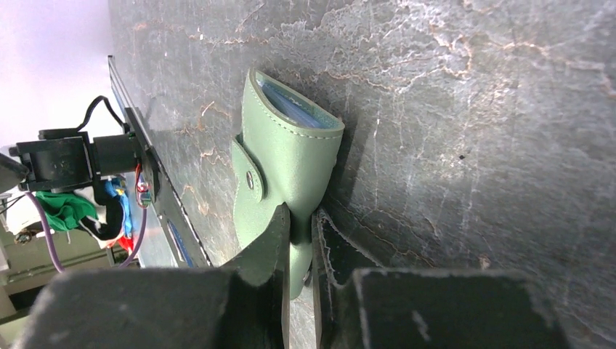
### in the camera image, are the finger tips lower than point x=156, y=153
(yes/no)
yes

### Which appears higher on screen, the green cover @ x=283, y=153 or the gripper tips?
the green cover @ x=283, y=153

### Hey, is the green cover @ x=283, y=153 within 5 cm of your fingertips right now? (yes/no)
yes

